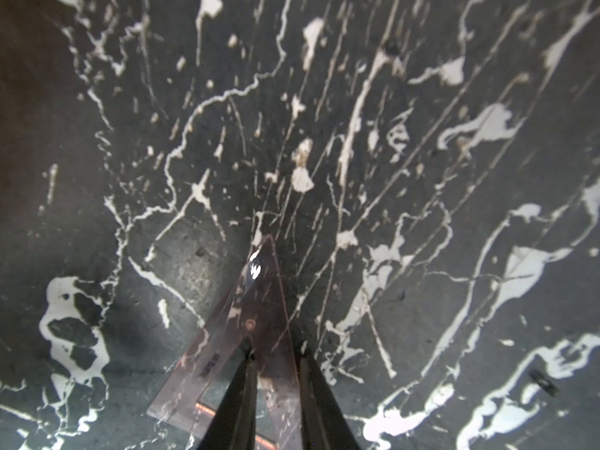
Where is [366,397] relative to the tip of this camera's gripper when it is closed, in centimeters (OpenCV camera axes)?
(3.3, 1.1, 0.6)

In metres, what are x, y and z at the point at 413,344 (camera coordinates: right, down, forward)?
(0.041, 0.041, 0.095)

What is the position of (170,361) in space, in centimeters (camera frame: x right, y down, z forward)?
(-4.7, 4.6, 8.7)

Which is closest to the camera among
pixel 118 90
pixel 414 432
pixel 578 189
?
pixel 118 90

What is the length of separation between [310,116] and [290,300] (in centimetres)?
5.4

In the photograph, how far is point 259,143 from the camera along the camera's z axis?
0.232 feet

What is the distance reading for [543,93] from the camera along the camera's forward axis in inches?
2.97

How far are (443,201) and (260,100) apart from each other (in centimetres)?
6.1

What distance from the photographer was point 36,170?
0.066m

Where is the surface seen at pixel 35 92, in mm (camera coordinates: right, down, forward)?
(-70, -33, 61)

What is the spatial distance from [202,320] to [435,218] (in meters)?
0.082

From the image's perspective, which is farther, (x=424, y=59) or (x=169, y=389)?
(x=169, y=389)

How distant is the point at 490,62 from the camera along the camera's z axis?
0.235 feet

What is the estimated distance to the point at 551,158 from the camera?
81 mm

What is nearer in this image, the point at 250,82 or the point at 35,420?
the point at 250,82

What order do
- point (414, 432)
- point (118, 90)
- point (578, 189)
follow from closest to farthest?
point (118, 90) < point (578, 189) < point (414, 432)

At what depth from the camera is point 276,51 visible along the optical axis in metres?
0.065

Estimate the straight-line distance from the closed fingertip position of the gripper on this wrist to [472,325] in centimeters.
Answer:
7.1

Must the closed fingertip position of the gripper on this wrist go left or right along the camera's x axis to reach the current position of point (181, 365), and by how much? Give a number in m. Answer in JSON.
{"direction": "left", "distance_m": 0.036}

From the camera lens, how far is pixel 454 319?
3.70 inches

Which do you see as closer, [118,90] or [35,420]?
[118,90]

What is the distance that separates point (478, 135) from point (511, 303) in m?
0.057

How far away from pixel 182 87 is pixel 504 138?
0.299 feet

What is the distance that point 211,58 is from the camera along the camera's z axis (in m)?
0.064

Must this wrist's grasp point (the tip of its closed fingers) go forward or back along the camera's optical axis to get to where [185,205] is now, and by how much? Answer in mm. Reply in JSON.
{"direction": "back", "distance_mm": 21}

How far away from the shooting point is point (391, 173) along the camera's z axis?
0.253ft

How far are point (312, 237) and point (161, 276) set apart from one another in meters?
0.050
